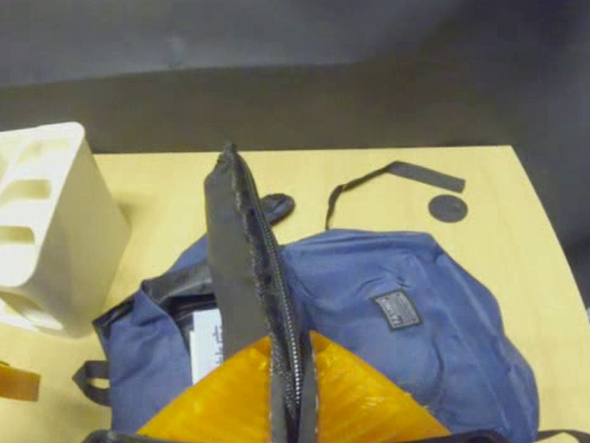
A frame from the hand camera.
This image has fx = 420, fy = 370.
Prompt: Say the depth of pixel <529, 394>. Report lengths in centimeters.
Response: Its depth is about 30.3 centimeters.

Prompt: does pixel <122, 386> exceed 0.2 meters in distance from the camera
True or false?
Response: true

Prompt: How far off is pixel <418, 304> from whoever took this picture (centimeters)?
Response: It's about 40.0 centimeters away.

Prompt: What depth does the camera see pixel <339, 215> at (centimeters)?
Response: The camera is 57.3 centimeters from pixel <339, 215>.

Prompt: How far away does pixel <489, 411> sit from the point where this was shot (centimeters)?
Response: I'd say 28.9 centimeters.

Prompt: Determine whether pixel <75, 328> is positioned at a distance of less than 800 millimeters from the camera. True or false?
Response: true

